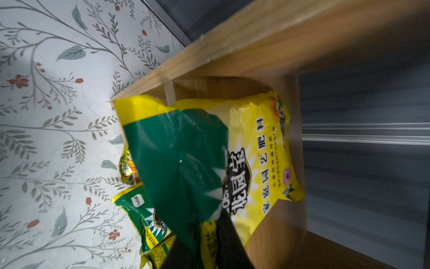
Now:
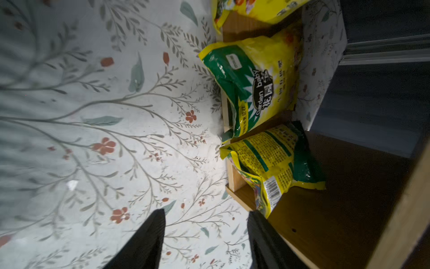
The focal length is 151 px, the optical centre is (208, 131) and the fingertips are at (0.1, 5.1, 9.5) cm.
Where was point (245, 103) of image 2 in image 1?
[148, 228]
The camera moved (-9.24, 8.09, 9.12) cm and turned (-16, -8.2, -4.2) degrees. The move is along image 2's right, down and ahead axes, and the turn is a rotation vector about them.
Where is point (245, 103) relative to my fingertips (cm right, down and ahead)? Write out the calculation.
In image 1: (148, 228)
Lens distortion: small
Corrected for the turn = (148, 228) rotated by (16, 8.2, 4.2) degrees = (173, 171)
Disparity in x = 173 − 245 = -72 px
Pixels from centre = 173 − 208 = -35 px
Depth = (focal length × move right − pixels from centre × move ahead) / disparity = (151 × (-9.24) − (-35) × 9.12) / (-72) = (-1395.24 − (-319.2)) / (-72) = -1076.04 / (-72) = 14.9 cm
Right of the camera ≈ 3.7 cm
Down from the camera ≈ -2.6 cm
Offset = (right, down, depth) − fingertips = (3.7, -2.6, 14.9) − (0.1, 5.1, 9.5) = (3.6, -7.7, 5.4) cm
Between the fingers? no
